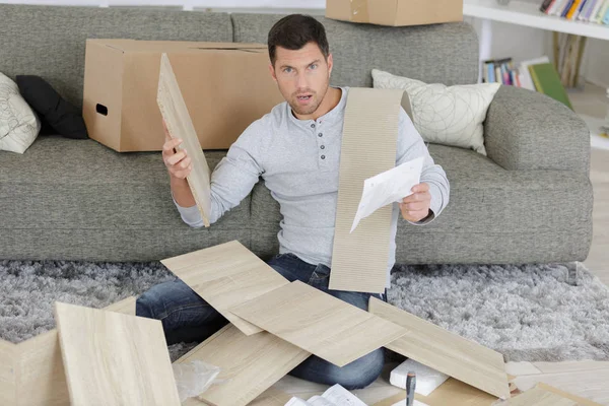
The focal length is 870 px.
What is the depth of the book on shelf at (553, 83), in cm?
463.9
